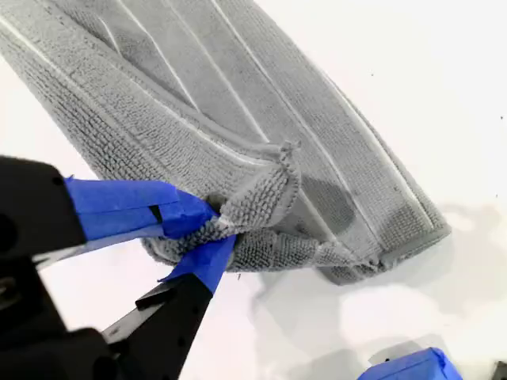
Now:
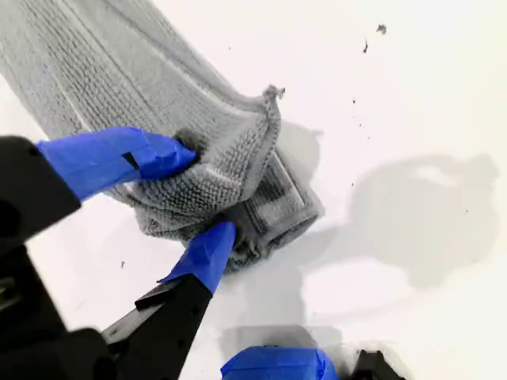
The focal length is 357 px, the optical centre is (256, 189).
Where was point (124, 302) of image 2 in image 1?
[240, 316]
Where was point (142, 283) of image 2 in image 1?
[260, 296]
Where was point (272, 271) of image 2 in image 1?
[403, 284]
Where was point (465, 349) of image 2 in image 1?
out of view
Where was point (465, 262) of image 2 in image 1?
out of view
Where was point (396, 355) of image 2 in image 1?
out of view
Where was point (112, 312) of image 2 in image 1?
[225, 325]
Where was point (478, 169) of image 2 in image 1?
out of view
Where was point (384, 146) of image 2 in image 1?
out of view
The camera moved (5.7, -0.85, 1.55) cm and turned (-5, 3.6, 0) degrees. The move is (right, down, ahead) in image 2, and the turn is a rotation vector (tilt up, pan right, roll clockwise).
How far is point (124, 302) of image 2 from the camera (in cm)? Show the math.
Same point in image 1: (240, 316)
Lens distortion: small
Corrected for the turn = (240, 316) rotated by (5, -3.6, 0) degrees = (218, 282)
Parallax in x = 218 - 124 = 94 px
Pixels from centre = 218 - 256 = -38 px
Depth = (focal length * move right - pixels from centre * move ahead) / parallax = (357 * 5.7 - (-38) * 1.55) / 94 = (2034.9 - (-58.9)) / 94 = 2093.8 / 94 = 22.3 cm
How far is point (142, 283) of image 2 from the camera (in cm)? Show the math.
Same point in image 1: (260, 296)
Lens distortion: small
Corrected for the turn = (260, 296) rotated by (5, -3.6, 0) degrees = (238, 263)
Parallax in x = 238 - 142 = 96 px
Pixels from centre = 238 - 256 = -18 px
Depth = (focal length * move right - pixels from centre * move ahead) / parallax = (357 * 5.7 - (-18) * 1.55) / 96 = (2034.9 - (-27.9)) / 96 = 2062.8 / 96 = 21.5 cm
